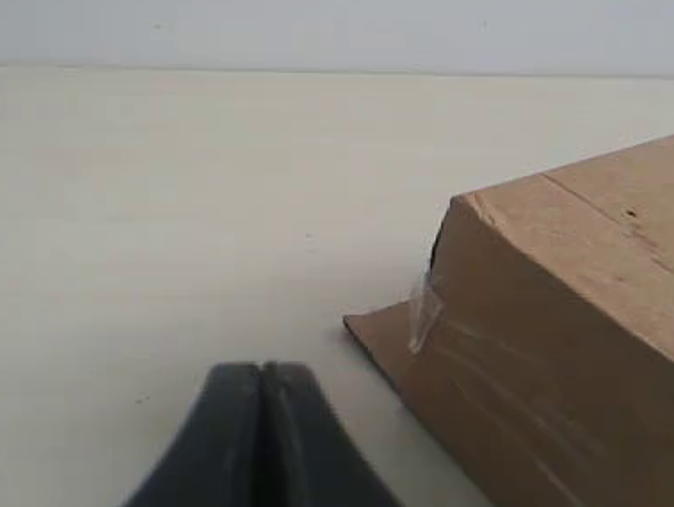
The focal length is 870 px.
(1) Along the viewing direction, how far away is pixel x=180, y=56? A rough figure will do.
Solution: Close to 0.67 m.
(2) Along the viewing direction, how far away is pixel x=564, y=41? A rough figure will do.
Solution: Close to 0.71 m.
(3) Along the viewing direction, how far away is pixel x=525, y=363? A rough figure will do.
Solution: Close to 0.32 m.
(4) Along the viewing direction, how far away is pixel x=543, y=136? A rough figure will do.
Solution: Close to 0.63 m.
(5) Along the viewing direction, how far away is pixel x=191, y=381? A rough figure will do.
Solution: Close to 0.39 m.
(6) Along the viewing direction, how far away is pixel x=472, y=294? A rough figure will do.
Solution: Close to 0.33 m.
